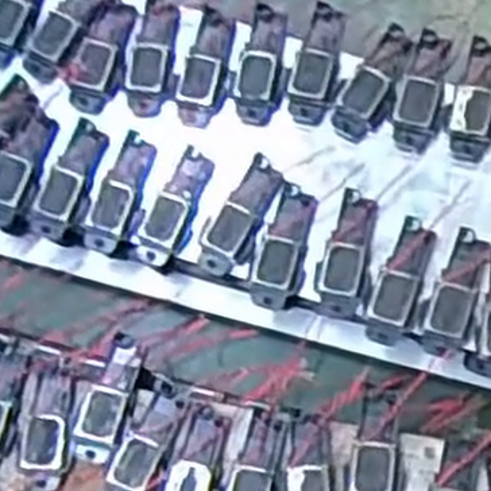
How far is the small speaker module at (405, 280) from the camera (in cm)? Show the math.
Edge pixels: (419, 223), (379, 342)
Actual size ≈ 3.9 cm
Apparent size = sqrt((419 - 379)^2 + (342 - 223)^2) = 126 px
Focal length ≈ 1030 px
Depth = focal length * actual size / apparent size = 1030 * 3.9 / 126 = 31.9 cm
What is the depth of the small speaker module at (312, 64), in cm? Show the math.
Edge pixels: (331, 5), (304, 125)
Actual size ≈ 4.0 cm
Apparent size = sqrt((331 - 304)^2 + (125 - 5)^2) = 123 px
Depth = focal length * actual size / apparent size = 1030 * 4.0 / 123 = 33.5 cm
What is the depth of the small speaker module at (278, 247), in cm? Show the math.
Edge pixels: (300, 191), (265, 307)
Actual size ≈ 3.8 cm
Apparent size = sqrt((300 - 265)^2 + (307 - 191)^2) = 121 px
Depth = focal length * actual size / apparent size = 1030 * 3.8 / 121 = 32.3 cm
